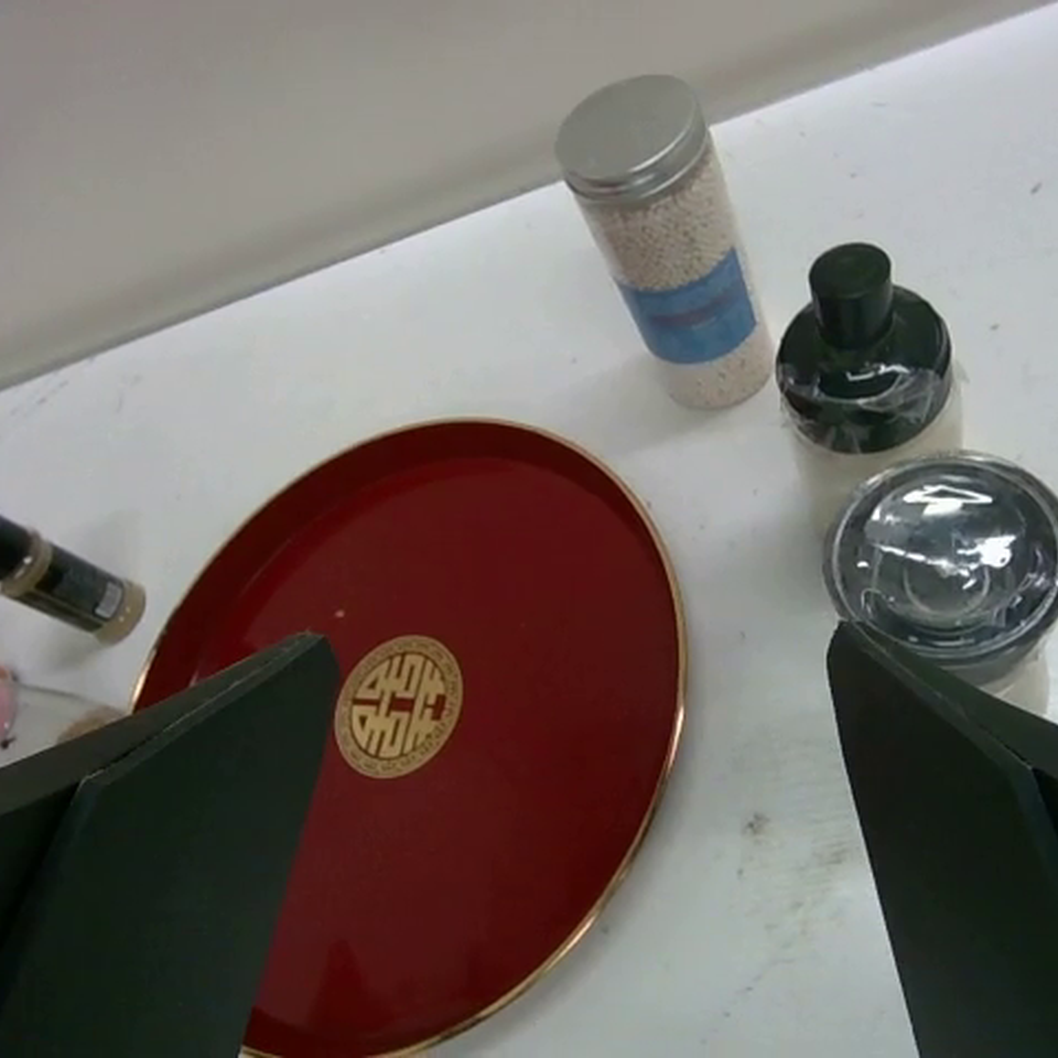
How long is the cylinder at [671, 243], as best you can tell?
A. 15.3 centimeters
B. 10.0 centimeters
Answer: A
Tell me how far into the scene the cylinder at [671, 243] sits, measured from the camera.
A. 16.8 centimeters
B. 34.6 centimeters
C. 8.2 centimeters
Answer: B
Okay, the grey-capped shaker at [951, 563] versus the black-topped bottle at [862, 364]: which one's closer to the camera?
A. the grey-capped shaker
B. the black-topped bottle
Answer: A
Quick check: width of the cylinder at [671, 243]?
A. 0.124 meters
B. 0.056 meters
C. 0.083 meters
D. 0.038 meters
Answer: B
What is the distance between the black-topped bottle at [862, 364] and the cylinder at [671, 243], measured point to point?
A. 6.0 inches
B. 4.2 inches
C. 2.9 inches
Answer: B
